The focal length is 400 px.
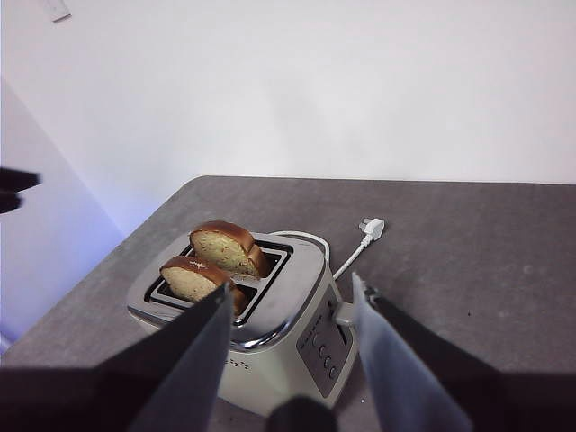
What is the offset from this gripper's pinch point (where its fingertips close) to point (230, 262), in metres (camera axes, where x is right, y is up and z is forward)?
(-0.081, -0.034, 0.376)

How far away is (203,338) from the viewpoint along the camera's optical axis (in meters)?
0.097

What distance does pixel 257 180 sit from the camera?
3.387 ft

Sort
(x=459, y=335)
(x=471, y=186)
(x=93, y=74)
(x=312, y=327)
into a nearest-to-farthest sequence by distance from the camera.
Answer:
(x=312, y=327) < (x=459, y=335) < (x=471, y=186) < (x=93, y=74)

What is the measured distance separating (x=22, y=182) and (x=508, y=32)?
24.71 inches

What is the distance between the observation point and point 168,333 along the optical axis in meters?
0.093

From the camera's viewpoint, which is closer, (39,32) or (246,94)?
(246,94)

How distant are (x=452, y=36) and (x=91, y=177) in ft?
4.448

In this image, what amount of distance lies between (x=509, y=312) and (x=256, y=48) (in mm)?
643

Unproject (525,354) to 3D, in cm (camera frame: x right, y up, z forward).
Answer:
(27.0, -16.4, 47.8)

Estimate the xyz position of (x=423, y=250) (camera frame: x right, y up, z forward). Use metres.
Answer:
(0.208, -0.058, 0.658)

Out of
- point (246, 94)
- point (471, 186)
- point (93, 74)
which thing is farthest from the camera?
point (93, 74)

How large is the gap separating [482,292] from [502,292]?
2.4 cm

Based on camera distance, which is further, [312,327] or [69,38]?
[69,38]

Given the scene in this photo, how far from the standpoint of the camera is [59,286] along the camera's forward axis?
58.42 inches

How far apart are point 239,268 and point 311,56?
45.7cm

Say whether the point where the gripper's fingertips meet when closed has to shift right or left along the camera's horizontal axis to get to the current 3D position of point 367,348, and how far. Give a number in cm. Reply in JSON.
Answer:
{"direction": "right", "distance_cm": 2.1}

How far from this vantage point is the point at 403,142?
782mm

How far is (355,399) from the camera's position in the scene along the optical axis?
504 mm

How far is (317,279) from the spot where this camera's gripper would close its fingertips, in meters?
0.308

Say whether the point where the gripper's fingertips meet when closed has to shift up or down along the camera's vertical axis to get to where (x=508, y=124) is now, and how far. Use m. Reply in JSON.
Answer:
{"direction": "up", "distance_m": 0.172}

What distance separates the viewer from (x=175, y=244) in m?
0.578

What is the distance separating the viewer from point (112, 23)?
952 mm

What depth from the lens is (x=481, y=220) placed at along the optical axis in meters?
0.668

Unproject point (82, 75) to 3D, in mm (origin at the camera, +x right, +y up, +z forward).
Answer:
(-594, 391, 1139)

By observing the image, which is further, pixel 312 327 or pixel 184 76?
pixel 184 76

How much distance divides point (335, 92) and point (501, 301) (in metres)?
0.473
